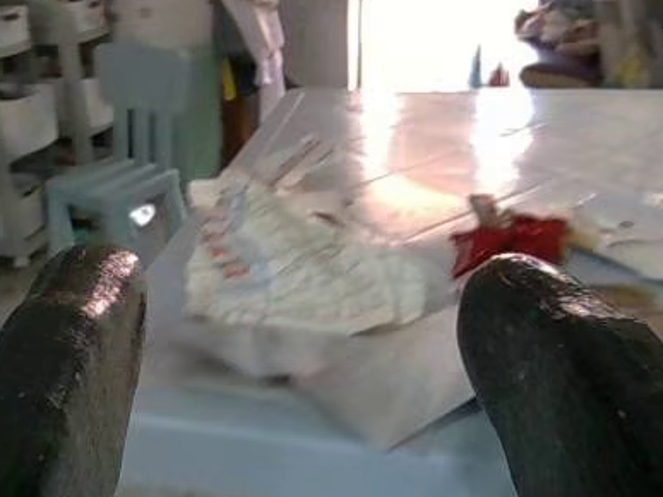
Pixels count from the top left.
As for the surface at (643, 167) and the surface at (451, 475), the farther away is the surface at (643, 167).
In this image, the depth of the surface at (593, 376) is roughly 7.5 centimetres.
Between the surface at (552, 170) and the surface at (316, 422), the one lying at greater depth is the surface at (552, 170).
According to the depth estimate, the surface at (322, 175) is 64.6 centimetres from the camera.
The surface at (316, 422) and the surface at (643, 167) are 47.6 centimetres apart.
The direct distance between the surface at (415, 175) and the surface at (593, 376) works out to 57.8 centimetres.
